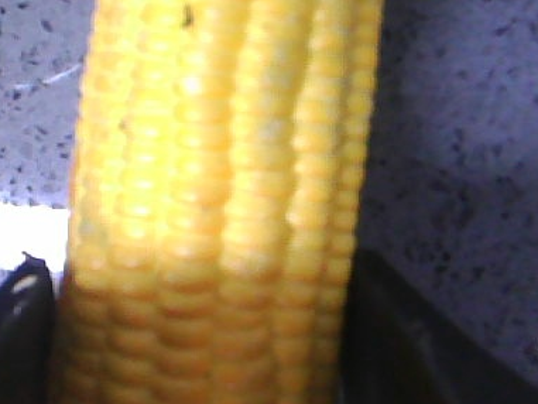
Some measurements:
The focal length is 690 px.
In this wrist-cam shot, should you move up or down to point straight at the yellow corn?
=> I'd say up.
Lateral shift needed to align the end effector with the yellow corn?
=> About 0.003 metres right, I think.
